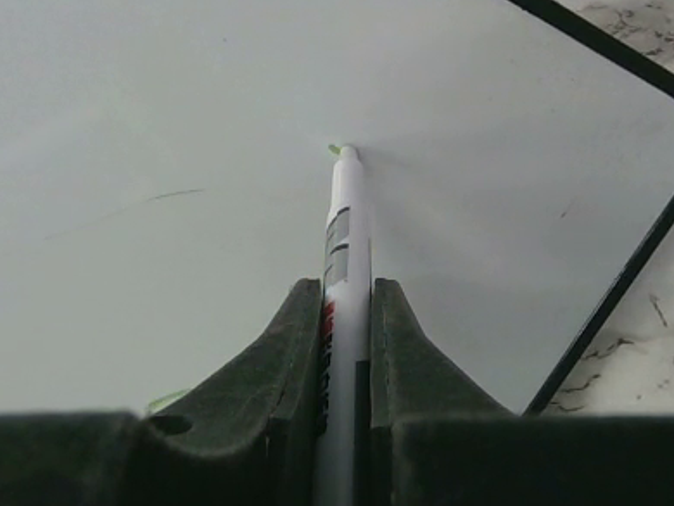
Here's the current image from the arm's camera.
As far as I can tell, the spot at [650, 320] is 0.22 m from the camera.
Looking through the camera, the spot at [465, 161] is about 0.19 m away.
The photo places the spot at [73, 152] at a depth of 0.18 m.
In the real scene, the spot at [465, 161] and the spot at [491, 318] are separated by 0.05 m, point to point.
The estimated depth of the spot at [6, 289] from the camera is 0.19 m.
